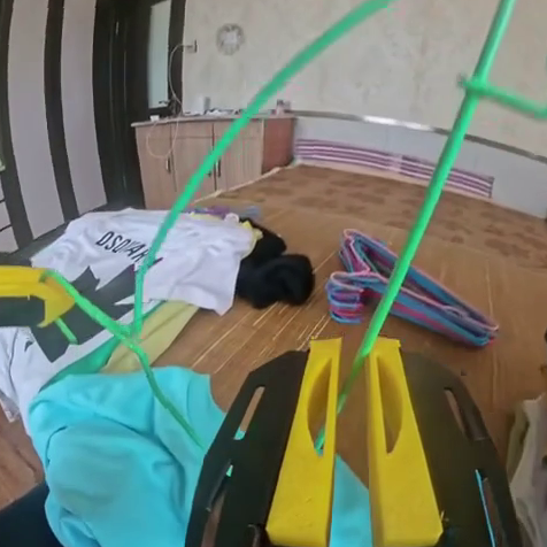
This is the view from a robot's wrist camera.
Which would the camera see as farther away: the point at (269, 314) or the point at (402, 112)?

The point at (402, 112).

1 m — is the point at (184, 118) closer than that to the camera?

No.

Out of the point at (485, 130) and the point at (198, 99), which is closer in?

The point at (485, 130).

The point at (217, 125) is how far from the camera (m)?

Roughly 2.27 m.

